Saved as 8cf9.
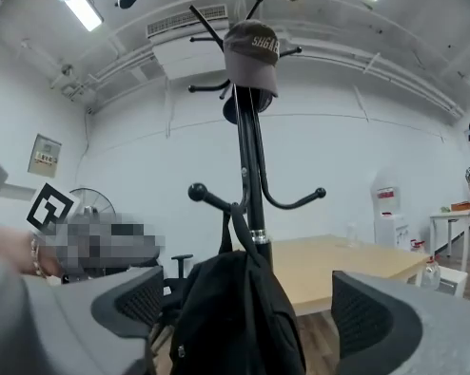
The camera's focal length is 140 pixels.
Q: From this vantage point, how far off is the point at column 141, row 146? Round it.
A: 164 centimeters
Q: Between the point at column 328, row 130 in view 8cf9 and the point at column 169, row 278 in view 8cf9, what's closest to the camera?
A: the point at column 169, row 278 in view 8cf9
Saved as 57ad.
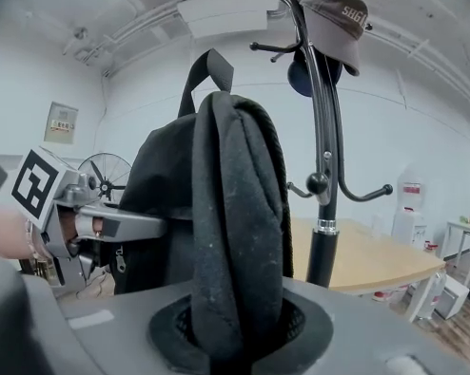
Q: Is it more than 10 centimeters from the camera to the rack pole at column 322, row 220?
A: yes
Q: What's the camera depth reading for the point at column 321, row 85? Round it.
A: 21 centimeters
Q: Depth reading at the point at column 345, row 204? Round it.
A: 115 centimeters
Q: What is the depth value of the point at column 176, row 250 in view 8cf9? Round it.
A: 134 centimeters
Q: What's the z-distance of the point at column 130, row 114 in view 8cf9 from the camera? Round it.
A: 179 centimeters
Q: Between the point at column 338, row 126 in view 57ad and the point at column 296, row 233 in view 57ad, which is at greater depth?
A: the point at column 296, row 233 in view 57ad
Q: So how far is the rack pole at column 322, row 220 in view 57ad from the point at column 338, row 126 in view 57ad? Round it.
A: 17 centimeters
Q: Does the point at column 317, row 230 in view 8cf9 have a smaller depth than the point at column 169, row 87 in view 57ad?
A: yes
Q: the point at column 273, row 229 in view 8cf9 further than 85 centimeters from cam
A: yes
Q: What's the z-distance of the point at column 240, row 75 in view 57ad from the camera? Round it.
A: 135 centimeters
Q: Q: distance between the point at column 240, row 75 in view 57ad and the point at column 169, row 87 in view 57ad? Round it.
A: 87 centimeters
